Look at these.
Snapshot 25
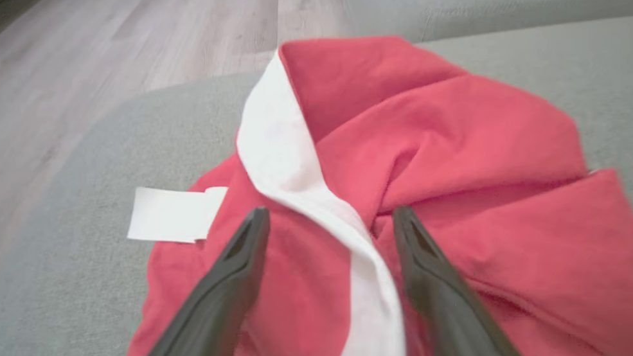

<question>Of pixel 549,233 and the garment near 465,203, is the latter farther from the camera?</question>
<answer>yes</answer>
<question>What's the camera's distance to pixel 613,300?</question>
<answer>Its depth is about 8.5 cm.</answer>
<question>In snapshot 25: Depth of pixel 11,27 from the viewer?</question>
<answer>Maybe 167.0 cm.</answer>
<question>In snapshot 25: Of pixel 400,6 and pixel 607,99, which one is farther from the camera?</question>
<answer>That's pixel 400,6.</answer>
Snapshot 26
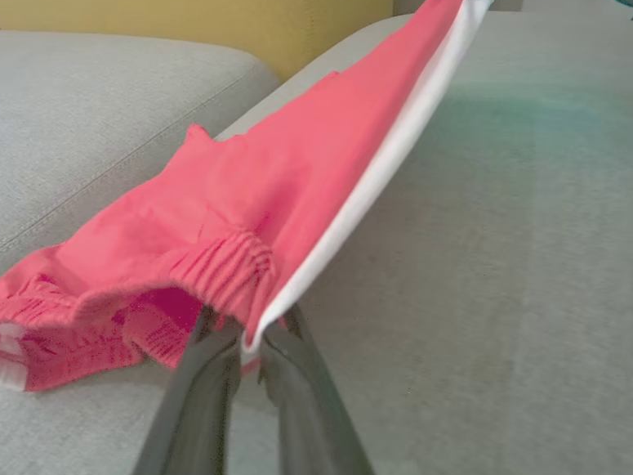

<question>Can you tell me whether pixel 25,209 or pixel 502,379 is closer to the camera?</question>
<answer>The nearer one is pixel 502,379.</answer>
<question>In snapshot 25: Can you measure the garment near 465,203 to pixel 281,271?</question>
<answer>7.3 cm or so.</answer>
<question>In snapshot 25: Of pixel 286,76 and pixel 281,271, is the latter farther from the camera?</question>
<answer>no</answer>
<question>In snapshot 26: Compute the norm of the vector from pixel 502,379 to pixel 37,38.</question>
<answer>They're about 100.3 cm apart.</answer>
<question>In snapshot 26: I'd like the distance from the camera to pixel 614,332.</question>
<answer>It's roughly 18.3 cm from the lens.</answer>
